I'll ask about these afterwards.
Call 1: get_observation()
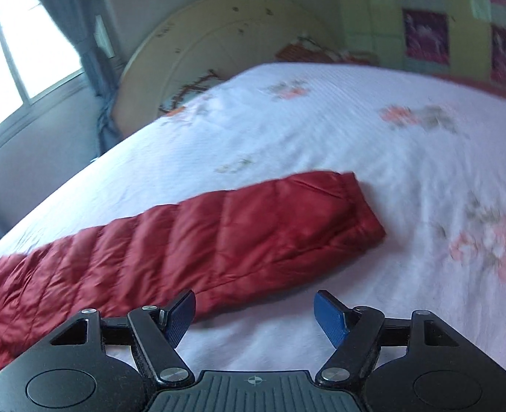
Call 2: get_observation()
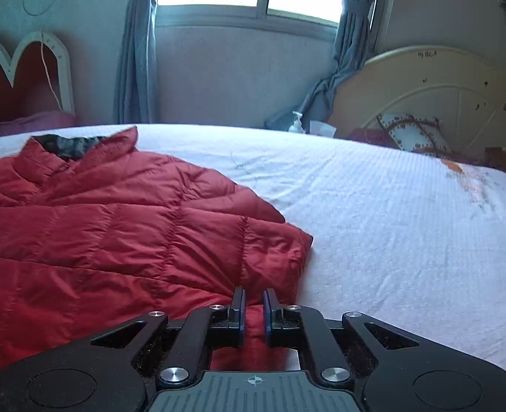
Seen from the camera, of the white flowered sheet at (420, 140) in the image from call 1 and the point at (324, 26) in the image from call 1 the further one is the point at (324, 26) in the image from call 1.
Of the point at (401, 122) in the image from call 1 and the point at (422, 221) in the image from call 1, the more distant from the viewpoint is the point at (401, 122) in the image from call 1.
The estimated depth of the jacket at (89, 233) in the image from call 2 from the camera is 7.5 inches.
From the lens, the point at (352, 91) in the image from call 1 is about 18.6 inches away.
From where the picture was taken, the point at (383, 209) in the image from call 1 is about 9.1 inches away.
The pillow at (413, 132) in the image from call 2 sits 43.4 inches from the camera.
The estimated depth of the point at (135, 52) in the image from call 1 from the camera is 46.0 inches.
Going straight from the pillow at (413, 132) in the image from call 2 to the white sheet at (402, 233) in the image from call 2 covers 42.8 inches.
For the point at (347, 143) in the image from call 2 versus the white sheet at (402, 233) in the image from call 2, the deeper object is the point at (347, 143) in the image from call 2.
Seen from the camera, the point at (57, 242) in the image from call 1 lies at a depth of 12.5 inches.
